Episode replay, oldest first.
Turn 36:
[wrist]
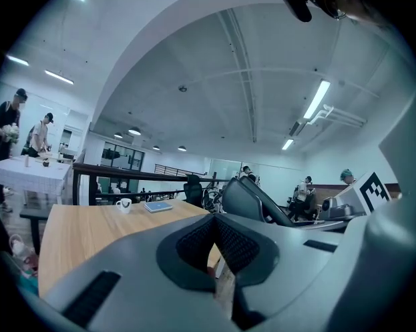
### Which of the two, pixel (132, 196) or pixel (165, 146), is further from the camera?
pixel (165, 146)

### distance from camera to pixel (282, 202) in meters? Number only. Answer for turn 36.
4.51

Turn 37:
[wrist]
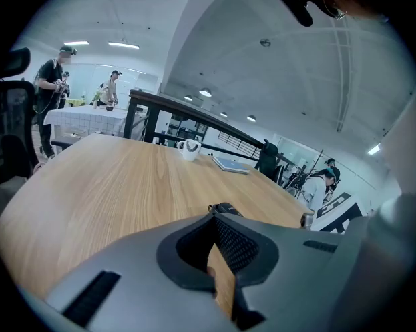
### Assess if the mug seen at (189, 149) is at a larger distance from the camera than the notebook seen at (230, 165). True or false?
false

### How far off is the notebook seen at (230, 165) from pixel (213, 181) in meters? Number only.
0.24

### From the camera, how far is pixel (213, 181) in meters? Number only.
0.39

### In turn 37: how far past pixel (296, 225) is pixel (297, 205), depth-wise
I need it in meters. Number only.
0.17

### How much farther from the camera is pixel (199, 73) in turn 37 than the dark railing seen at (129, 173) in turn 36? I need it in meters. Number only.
2.31

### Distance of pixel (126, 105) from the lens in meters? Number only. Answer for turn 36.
2.85

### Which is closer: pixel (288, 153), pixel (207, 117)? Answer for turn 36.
pixel (207, 117)

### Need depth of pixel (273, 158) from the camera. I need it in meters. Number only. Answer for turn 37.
1.13

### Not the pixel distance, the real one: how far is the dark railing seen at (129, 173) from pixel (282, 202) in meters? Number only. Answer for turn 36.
6.29

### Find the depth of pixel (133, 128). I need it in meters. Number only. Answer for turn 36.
3.12

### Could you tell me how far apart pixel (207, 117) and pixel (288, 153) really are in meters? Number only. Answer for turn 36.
4.59

